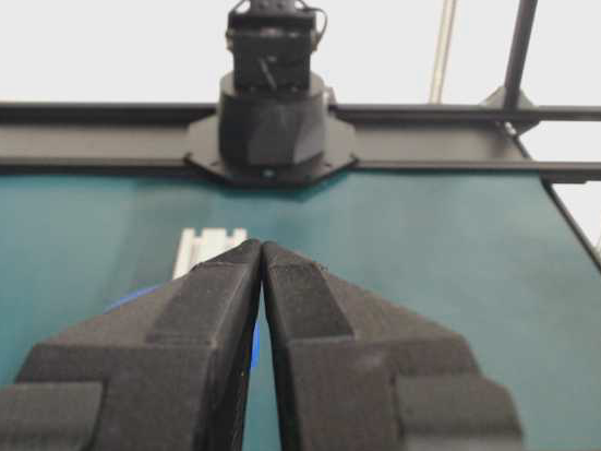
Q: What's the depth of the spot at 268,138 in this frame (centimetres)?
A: ~79.3 centimetres
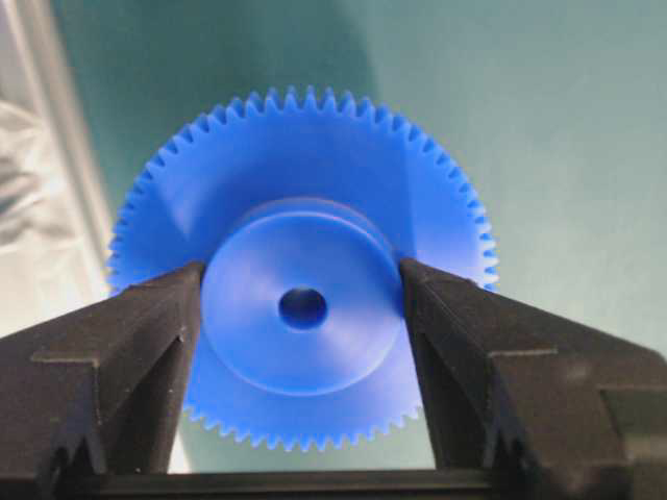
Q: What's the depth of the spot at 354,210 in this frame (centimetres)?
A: ~16.0 centimetres
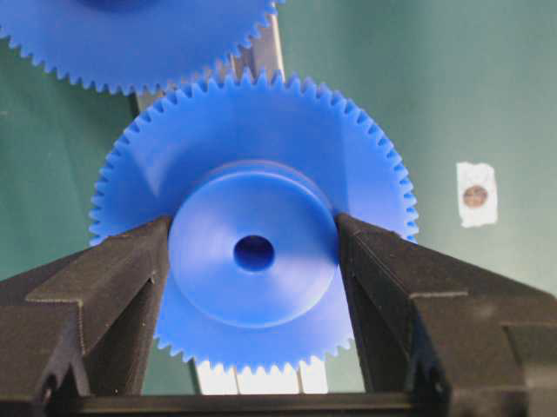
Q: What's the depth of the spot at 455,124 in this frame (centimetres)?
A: ~25.5 centimetres
